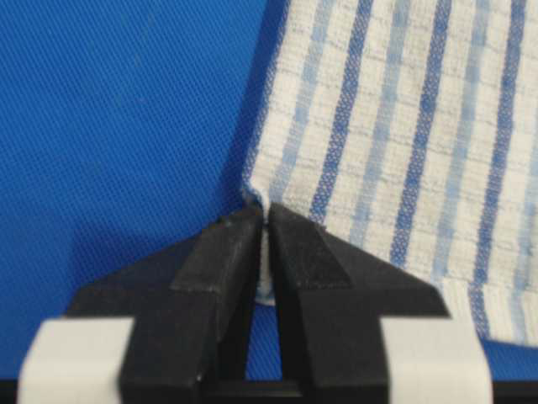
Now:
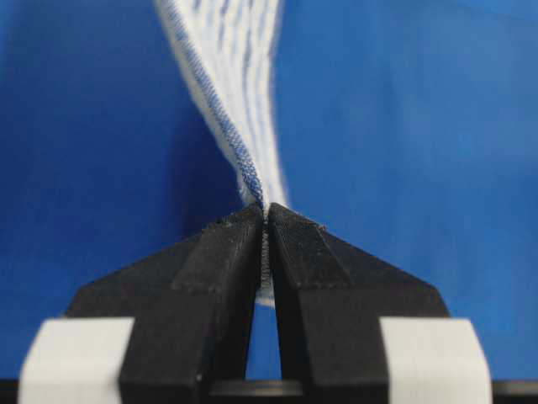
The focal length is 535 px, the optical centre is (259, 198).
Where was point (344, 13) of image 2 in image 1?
out of view
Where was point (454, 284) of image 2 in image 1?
out of view
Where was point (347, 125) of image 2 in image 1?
out of view
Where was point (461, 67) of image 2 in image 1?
out of view
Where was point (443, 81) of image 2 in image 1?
out of view
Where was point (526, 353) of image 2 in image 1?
out of view
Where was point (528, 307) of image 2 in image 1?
out of view
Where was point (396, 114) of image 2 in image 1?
out of view
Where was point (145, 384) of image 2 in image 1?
on the gripper
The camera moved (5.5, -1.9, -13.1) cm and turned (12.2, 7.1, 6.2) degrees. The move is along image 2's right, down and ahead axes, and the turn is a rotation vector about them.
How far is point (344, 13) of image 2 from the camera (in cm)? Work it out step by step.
In image 1: out of view, so can't triangulate
Depth ~ 39.5 cm
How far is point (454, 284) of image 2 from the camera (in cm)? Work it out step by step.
In image 1: out of view, so can't triangulate
Depth ~ 34.1 cm
